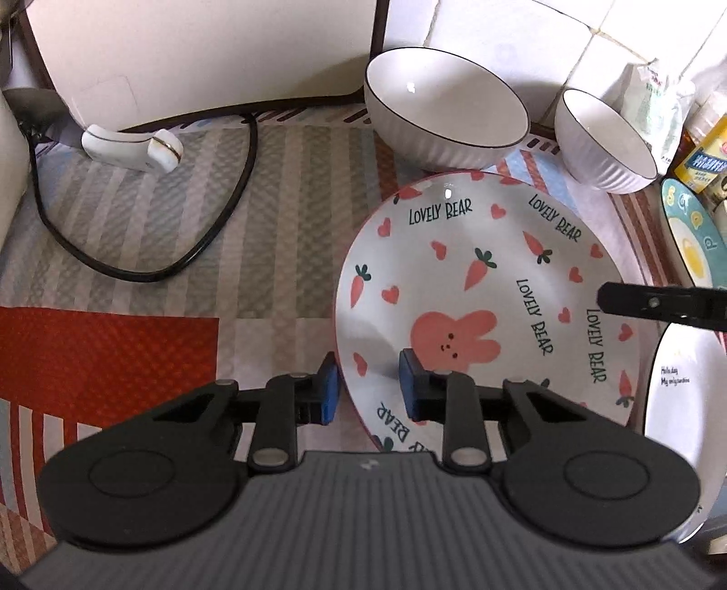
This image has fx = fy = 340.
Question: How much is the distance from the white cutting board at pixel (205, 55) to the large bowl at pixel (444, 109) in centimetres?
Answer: 18.7

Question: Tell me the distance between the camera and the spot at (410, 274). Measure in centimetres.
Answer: 18.4

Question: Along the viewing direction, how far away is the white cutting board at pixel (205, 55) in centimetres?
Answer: 17.7

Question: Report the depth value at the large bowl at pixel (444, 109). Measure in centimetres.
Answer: 24.0

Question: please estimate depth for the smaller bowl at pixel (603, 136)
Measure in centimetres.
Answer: 25.3

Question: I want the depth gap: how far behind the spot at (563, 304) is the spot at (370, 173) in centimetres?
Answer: 4.6

